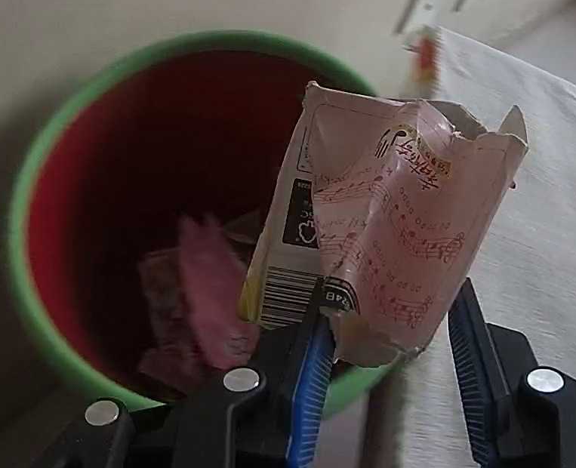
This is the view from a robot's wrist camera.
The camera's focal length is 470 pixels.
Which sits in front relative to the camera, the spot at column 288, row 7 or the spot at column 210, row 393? The spot at column 210, row 393 sits closer.
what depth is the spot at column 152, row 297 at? Somewhere near 0.379 m.
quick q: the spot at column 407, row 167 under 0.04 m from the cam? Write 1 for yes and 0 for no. 0
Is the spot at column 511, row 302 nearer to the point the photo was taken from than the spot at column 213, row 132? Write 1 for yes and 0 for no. 1
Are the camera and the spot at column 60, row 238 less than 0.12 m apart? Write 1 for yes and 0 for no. 0
